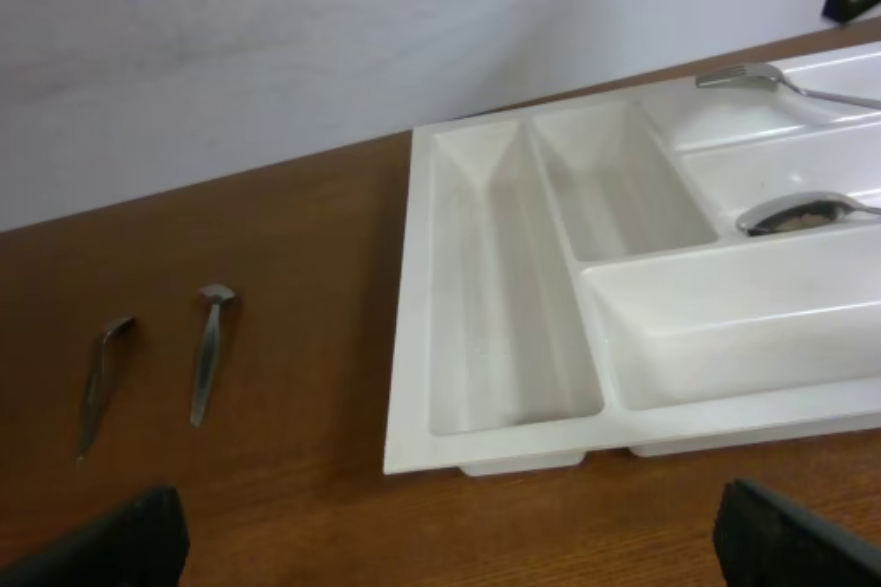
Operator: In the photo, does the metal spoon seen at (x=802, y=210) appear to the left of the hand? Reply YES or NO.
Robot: NO
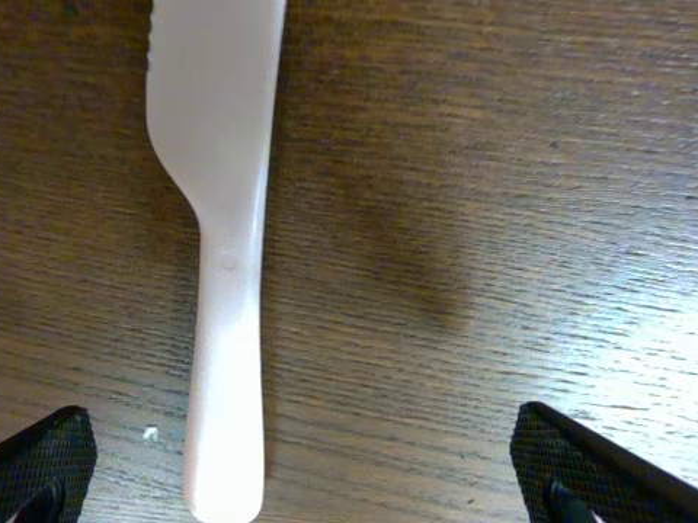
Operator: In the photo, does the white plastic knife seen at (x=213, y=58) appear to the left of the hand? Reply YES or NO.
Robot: YES
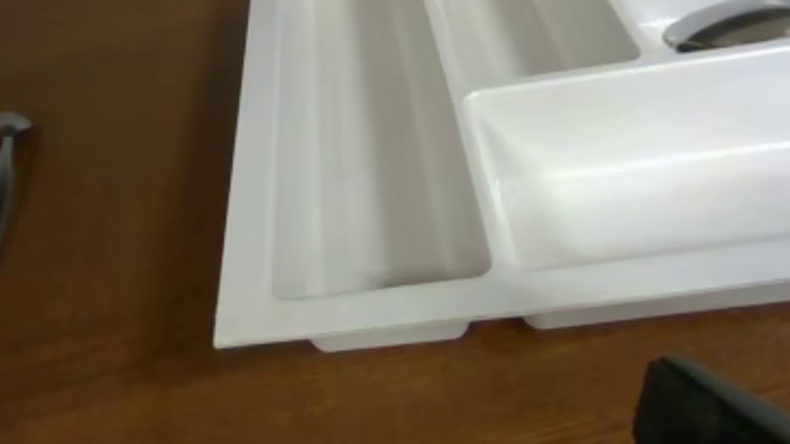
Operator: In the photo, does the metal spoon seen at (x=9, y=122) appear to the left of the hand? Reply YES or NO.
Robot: YES
